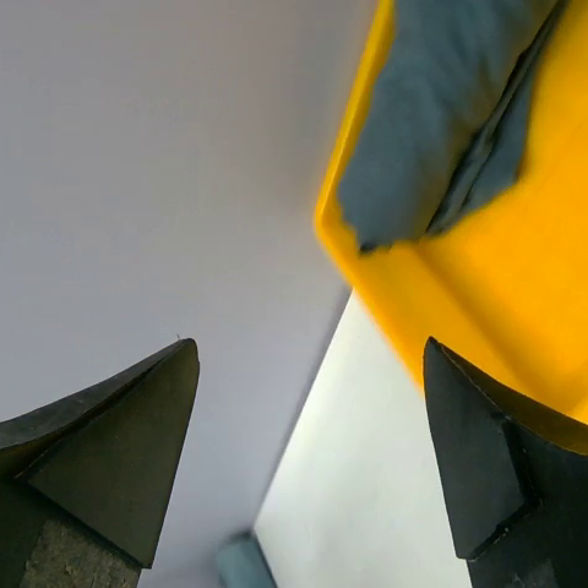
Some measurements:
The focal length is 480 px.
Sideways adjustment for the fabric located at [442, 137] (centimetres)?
Measured sideways from the fingers, the position of the fabric located at [442, 137] is 7.1 centimeters right.

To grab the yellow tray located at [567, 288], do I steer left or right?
The yellow tray located at [567, 288] is positioned to the gripper's right.

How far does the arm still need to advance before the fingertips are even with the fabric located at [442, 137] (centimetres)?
Along where the gripper points, the separation between its tips and the fabric located at [442, 137] is 16.5 centimeters.

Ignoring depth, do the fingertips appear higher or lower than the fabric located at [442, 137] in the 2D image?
In the 2D image, the fingertips appear lower than the fabric located at [442, 137].

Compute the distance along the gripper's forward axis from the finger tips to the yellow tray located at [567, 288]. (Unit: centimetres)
The fingertips would draw even with the yellow tray located at [567, 288] after a forward move of 9.3 centimeters.

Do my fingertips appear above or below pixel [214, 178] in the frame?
In the frame, the fingertips are below pixel [214, 178].

